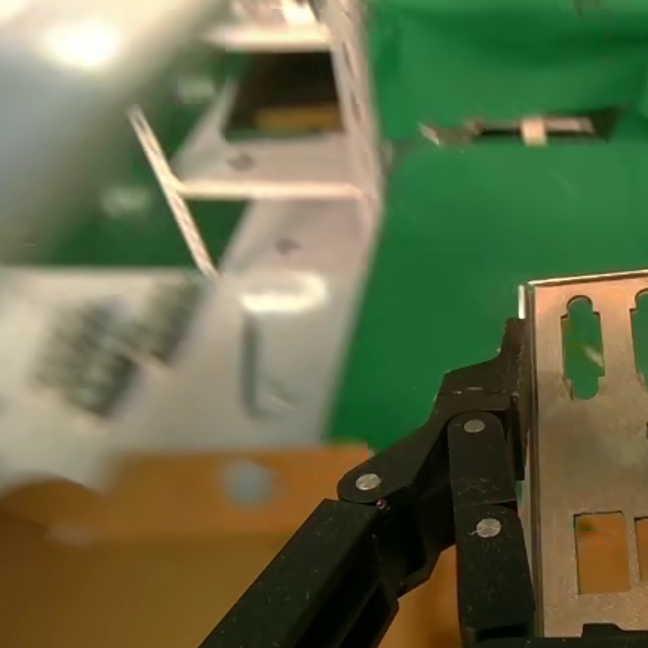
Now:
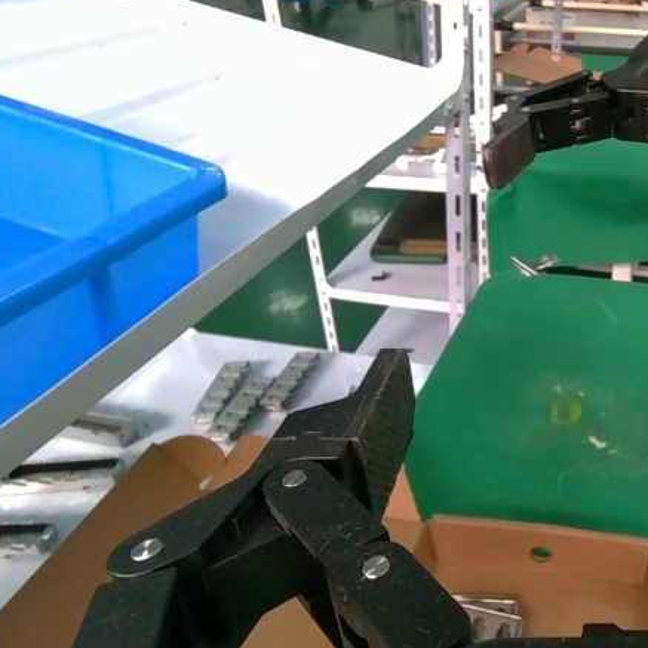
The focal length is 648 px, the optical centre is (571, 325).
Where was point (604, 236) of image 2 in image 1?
[519, 85]
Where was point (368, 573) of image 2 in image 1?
on the gripper
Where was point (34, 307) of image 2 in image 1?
out of view
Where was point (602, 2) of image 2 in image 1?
out of view
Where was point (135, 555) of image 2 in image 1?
on the gripper
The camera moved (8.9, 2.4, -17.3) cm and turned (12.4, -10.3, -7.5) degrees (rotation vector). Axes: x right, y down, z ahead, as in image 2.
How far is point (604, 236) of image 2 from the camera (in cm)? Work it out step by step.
Match in image 1: (519, 85)
Lens distortion: small
With the camera's turn undone = (519, 85) rotated by (-12.4, 10.3, 7.5) degrees = (657, 237)
Parallax in x = 657 − 604 = 53 px
Pixels from centre = 657 − 571 = 86 px
Depth = (focal length × move right − pixels from centre × move ahead) ÷ parallax = (648 × 8.9 − 86 × (-17.3)) ÷ 53 = (5767.2 − (-1487.8)) ÷ 53 = 7255 ÷ 53 = 136.9 cm
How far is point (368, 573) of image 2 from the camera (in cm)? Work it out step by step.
Match in image 1: it moves with the camera, so can't triangulate
Depth by eye ≈ 8.7 cm
